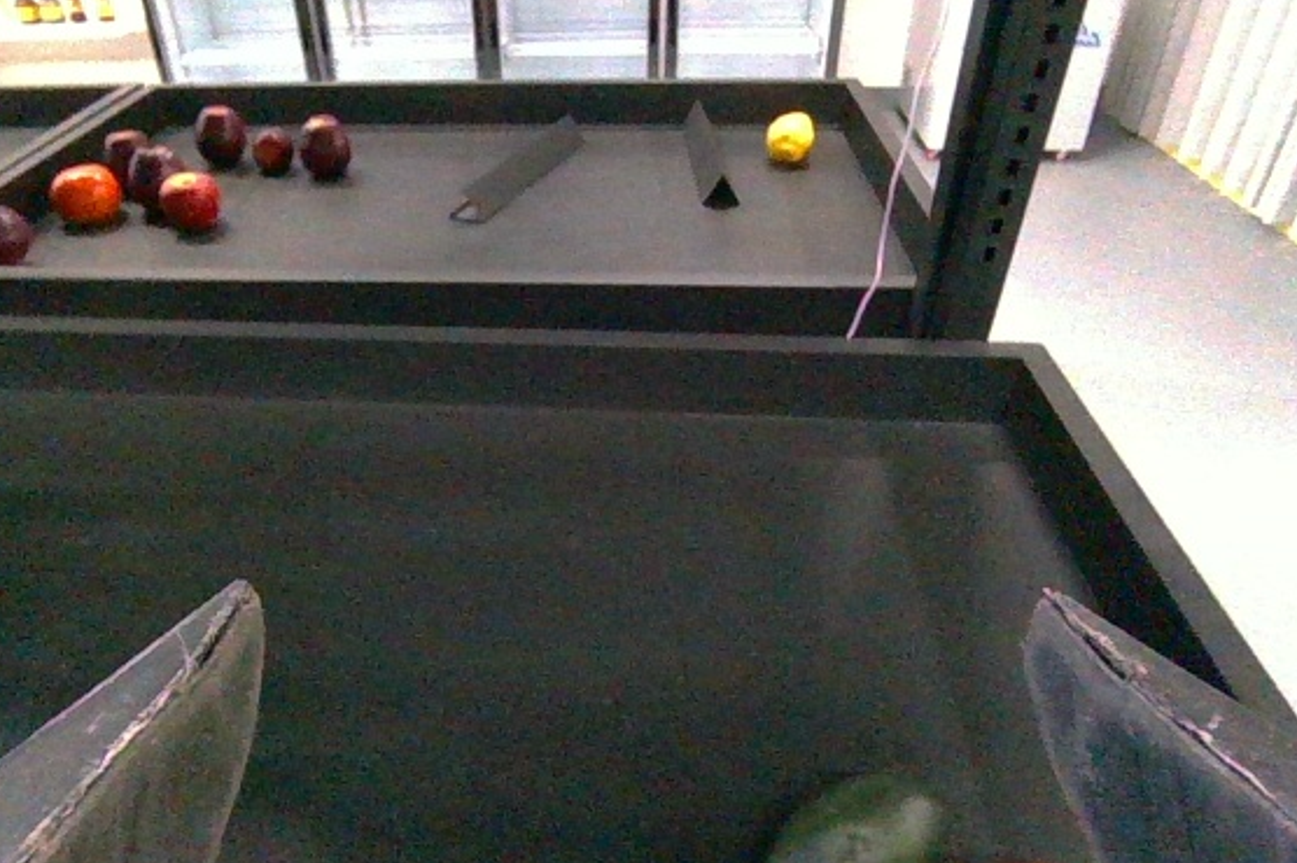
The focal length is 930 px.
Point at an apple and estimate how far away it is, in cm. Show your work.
Pixel: (218, 129)
Opposite edges: (220, 106), (220, 169)
Size in the image = 169 − 106 = 63 px
True size ≈ 9.4 cm
Distance = focal length × true size ÷ size in the image = 930 × 9.4 ÷ 63 = 138.8 cm
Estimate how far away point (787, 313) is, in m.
0.912
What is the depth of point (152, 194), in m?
1.249
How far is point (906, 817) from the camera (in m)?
0.472
